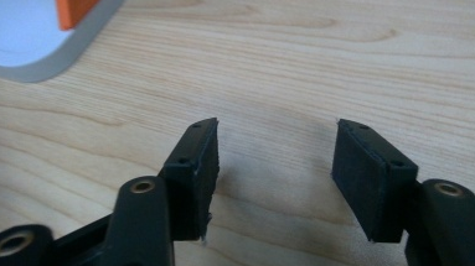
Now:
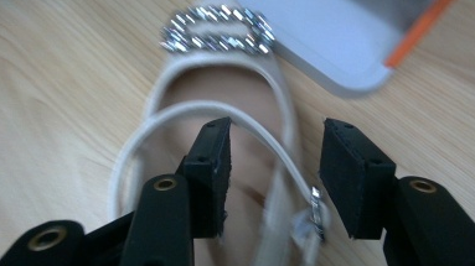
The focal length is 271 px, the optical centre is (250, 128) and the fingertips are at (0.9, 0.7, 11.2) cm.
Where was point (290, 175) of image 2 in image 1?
out of view
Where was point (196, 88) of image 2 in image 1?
out of view
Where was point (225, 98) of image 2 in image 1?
out of view
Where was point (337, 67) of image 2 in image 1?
[9, 50]
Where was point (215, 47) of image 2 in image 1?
out of view
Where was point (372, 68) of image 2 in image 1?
[50, 37]
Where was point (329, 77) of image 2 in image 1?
out of view
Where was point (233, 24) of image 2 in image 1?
out of view
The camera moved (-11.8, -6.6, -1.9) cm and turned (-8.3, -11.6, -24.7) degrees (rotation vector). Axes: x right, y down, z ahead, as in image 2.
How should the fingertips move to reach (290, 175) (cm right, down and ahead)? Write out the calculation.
In image 1: out of view, so can't triangulate
Estimated depth ≈ 14.9 cm
Right of the camera = (x − centre x) × depth / focal length = (290 − 250) × 14.9 / 271 = 2.2 cm
Down from the camera = (y − centre y) × depth / focal length = (175 − 128) × 14.9 / 271 = 2.6 cm
Offset = (right, down, depth) − fingertips = (2.2, 2.6, 14.9) − (0.9, 0.7, 11.2) = (1.3, 1.9, 3.7) cm
Between the fingers? no
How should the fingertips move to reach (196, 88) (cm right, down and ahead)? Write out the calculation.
In image 1: out of view, so can't triangulate
Estimated depth ≈ 16.5 cm
Right of the camera = (x − centre x) × depth / focal length = (196 − 250) × 16.5 / 271 = -3.3 cm
Down from the camera = (y − centre y) × depth / focal length = (88 − 128) × 16.5 / 271 = -2.4 cm
Offset = (right, down, depth) − fingertips = (-3.3, -2.4, 16.5) − (0.9, 0.7, 11.2) = (-4.2, -3.1, 5.3) cm
Between the fingers? no
